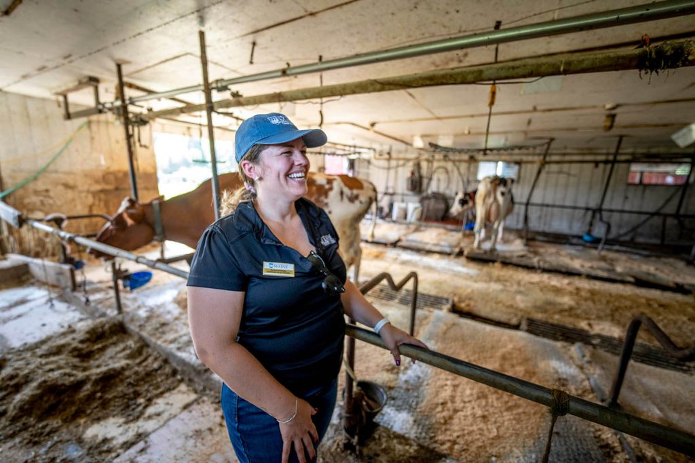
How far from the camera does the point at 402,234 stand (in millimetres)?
9258

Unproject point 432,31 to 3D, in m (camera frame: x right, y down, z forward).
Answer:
(0.81, -1.90, 2.64)

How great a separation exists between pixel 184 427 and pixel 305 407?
5.67 ft

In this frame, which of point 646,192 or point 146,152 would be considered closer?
point 146,152

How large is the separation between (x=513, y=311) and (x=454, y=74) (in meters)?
3.68

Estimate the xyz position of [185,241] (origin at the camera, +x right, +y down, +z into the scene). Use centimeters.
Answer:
(-208, 13, 357)

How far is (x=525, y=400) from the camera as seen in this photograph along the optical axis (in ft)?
7.61

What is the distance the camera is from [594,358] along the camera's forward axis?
9.51 ft

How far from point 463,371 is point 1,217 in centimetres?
822

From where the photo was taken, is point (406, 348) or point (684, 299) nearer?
point (406, 348)

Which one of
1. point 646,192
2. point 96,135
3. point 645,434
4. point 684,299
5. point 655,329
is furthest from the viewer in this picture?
point 646,192

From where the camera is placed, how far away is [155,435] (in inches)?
80.5

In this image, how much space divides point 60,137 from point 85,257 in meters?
2.63

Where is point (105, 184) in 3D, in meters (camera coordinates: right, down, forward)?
(-5.92, -1.15, 6.80)

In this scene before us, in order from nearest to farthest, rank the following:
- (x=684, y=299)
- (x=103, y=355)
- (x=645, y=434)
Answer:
(x=645, y=434), (x=103, y=355), (x=684, y=299)

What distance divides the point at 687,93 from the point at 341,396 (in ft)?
20.2

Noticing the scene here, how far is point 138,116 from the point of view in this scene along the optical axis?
4.05 metres

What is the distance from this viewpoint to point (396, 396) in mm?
2318

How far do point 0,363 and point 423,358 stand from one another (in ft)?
12.7

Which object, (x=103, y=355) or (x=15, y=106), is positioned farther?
(x=15, y=106)

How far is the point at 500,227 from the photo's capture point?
27.5ft

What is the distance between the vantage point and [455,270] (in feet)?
19.9

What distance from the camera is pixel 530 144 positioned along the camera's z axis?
366 inches
